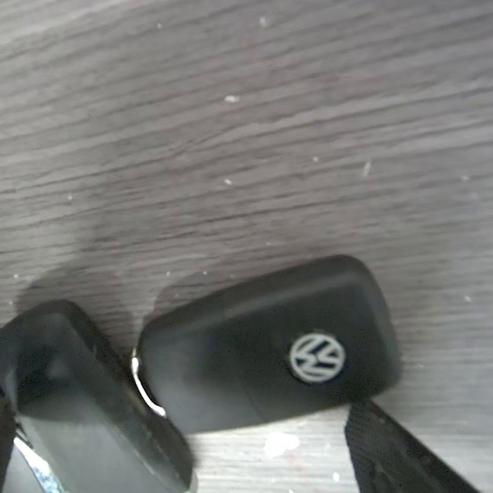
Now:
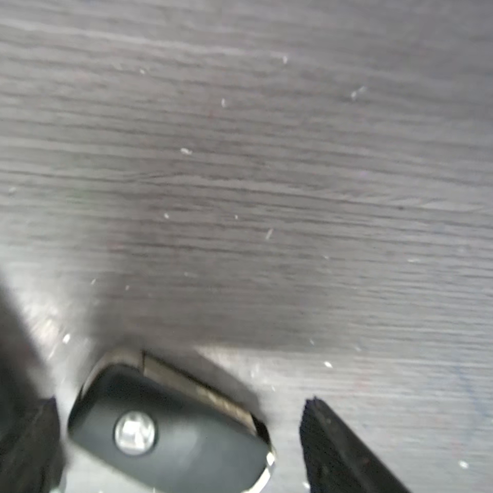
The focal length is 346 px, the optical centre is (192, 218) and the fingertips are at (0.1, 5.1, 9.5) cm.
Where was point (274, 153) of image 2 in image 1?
[349, 60]
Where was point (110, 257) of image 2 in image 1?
[178, 243]
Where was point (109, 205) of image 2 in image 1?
[163, 187]
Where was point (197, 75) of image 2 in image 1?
[223, 1]
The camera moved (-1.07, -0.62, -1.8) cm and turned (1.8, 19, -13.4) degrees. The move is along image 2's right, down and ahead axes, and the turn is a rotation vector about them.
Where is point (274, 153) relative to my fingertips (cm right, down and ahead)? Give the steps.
Same point in image 1: (349, 60)
Lens distortion: small
Corrected for the turn = (349, 60) rotated by (-1.8, -19, 13.4) degrees = (251, 111)
Parallax in y = 111 − 153 = -42 px
Pixels from centre = 111 − 218 = -107 px
Depth = (focal length × move down − pixels from centre × move ahead) ÷ parallax = (346 × (-0.62) − (-107) × (-1.8)) ÷ (-42) = (-214.52 − 192.6) ÷ (-42) = -407.12 ÷ (-42) = 9.7 cm
Right of the camera = (x − centre x) × depth ÷ focal length = (274 − 192) × 9.7 ÷ 346 = 2.3 cm
Down from the camera = (y − centre y) × depth ÷ focal length = (153 − 218) × 9.7 ÷ 346 = -1.8 cm
From the fingertips = (right, down, depth) − fingertips = (2.3, -1.8, 9.7) − (0.1, 5.1, 9.5) = (2.2, -6.9, 0.2) cm
Would the fingertips close on that exact spot? no
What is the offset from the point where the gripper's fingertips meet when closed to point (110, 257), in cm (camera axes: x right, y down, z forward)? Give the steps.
Same point in image 1: (178, 243)
Lens distortion: small
Corrected for the turn = (178, 243) rotated by (-1.8, -19, 13.4) degrees = (50, 238)
Parallax in x = 50 − 110 = -60 px
Pixels from centre = 50 − 192 = -142 px
Depth = (focal length × move right − pixels from centre × move ahead) ÷ parallax = (346 × (-1.07) − (-142) × (-1.8)) ÷ (-60) = (-370.22 − 255.6) ÷ (-60) = -625.82 ÷ (-60) = 10.4 cm
Right of the camera = (x − centre x) × depth ÷ focal length = (110 − 192) × 10.4 ÷ 346 = -2.5 cm
Down from the camera = (y − centre y) × depth ÷ focal length = (257 − 218) × 10.4 ÷ 346 = 1.2 cm
From the fingertips = (right, down, depth) − fingertips = (-2.5, 1.2, 10.4) − (0.1, 5.1, 9.5) = (-2.6, -3.9, 0.9) cm
Would the fingertips close on that exact spot? no
